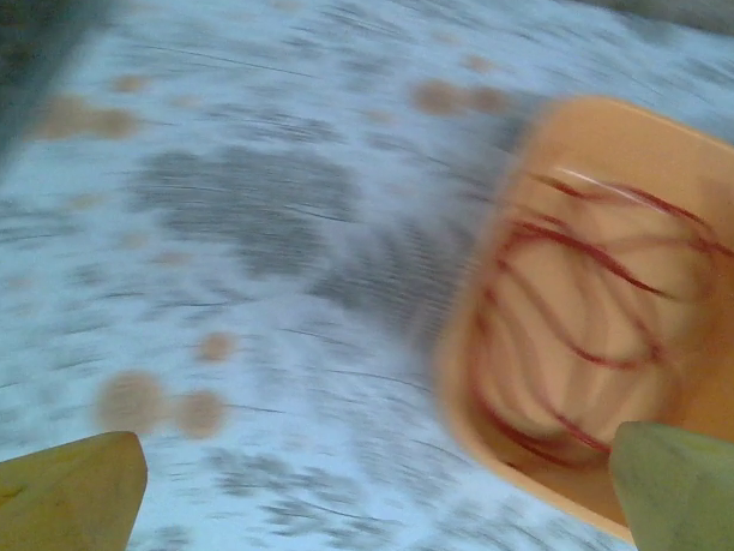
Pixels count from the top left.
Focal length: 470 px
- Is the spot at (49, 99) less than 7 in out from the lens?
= nope
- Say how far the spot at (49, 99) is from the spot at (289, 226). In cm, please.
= 21.8
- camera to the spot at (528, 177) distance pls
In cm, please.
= 33.8
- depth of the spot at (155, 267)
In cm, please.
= 29.6
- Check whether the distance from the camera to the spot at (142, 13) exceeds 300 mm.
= yep
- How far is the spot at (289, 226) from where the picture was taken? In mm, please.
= 315
